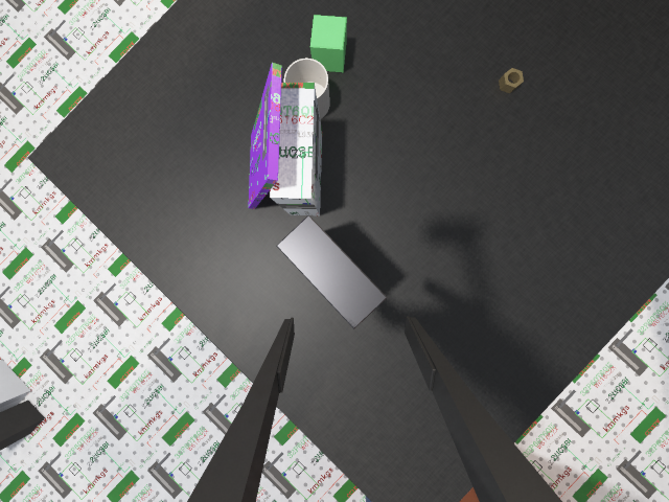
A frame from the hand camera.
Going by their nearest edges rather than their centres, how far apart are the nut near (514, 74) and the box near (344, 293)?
approximately 0.253 metres
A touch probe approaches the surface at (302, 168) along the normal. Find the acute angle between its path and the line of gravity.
approximately 0°
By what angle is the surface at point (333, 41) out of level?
approximately 0°
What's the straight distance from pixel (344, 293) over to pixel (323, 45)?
approximately 0.252 metres
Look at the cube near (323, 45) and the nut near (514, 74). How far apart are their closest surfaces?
approximately 0.174 metres
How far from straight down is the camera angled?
approximately 3°
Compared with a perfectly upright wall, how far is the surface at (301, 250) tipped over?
approximately 90°
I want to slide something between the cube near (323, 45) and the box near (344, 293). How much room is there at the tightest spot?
approximately 0.183 metres
